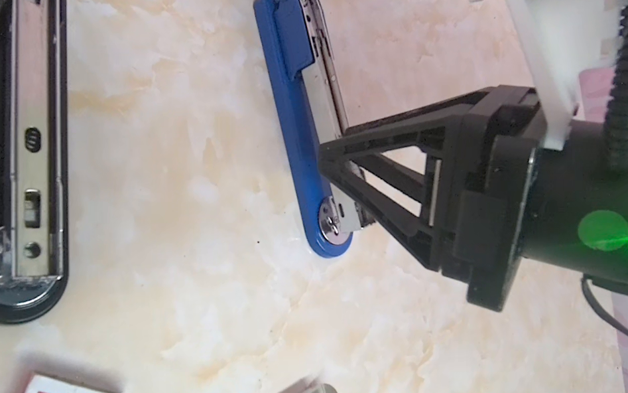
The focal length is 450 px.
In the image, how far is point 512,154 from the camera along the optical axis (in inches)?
6.08

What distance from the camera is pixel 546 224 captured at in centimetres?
17.8

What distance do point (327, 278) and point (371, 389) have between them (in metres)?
0.076

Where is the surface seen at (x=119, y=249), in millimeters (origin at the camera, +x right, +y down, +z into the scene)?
(-89, 23, 196)

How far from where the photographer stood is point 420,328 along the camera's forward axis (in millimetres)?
334

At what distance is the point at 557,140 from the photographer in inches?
6.72

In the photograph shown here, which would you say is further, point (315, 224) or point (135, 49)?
point (315, 224)

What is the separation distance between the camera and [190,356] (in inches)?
8.29

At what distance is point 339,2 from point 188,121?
0.157 m

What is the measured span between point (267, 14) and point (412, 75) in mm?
151

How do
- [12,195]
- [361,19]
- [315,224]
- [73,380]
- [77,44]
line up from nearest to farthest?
[12,195] < [73,380] < [77,44] < [315,224] < [361,19]

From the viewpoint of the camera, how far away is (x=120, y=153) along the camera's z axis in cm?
20.3

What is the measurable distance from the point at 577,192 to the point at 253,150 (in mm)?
158

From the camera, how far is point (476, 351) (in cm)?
38.1

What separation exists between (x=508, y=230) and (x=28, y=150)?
0.564 ft

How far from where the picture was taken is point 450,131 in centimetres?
17.7

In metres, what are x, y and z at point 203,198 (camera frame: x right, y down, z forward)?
(-0.058, 0.001, 0.228)

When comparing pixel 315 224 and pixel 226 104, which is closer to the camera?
pixel 226 104

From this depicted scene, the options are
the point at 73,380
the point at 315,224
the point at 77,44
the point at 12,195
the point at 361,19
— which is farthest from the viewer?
the point at 361,19

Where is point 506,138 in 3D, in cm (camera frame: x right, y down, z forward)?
(6.4, -1.8, 15.6)

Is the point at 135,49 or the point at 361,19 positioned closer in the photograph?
the point at 135,49

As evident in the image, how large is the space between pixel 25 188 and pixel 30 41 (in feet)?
0.169

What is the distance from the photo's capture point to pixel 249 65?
0.857 feet
